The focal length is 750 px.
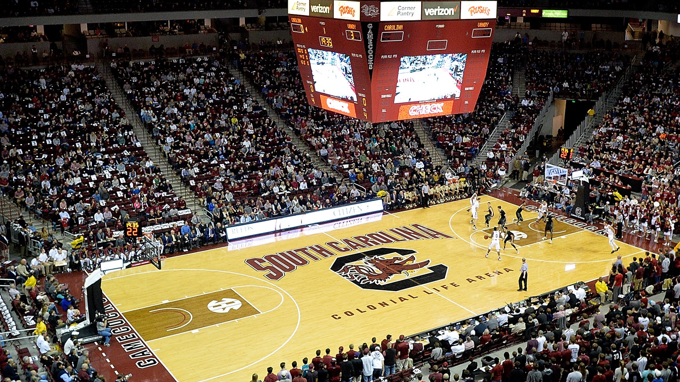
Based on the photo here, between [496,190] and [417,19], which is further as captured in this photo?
[496,190]

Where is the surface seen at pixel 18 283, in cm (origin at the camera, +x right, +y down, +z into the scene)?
(-1061, 307, 2539)

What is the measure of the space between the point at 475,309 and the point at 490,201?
43.4 ft

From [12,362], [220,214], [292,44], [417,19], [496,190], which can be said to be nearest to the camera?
[12,362]

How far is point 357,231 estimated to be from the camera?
3355 centimetres

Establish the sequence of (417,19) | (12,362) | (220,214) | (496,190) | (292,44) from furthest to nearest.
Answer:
(292,44) → (496,190) → (220,214) → (417,19) → (12,362)

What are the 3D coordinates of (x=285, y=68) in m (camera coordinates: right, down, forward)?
(-3.25, -7.32, 45.26)

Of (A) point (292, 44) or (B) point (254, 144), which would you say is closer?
(B) point (254, 144)

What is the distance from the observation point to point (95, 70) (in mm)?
41205

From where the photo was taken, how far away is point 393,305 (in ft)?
83.6

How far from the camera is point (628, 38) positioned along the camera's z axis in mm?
47602

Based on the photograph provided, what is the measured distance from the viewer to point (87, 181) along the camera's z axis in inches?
1336

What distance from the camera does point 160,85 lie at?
135 ft

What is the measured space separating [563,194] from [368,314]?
1565 centimetres

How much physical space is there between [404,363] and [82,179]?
19853mm

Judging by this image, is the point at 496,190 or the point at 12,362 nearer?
the point at 12,362

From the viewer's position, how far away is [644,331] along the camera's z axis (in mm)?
18746

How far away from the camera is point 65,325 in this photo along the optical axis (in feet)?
75.7

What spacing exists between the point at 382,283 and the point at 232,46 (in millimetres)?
24121

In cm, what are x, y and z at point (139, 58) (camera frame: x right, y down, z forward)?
(-1147, -759, 4380)

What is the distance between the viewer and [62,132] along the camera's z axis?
118 feet

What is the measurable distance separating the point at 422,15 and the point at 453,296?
32.9 ft

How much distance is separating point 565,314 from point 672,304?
136 inches
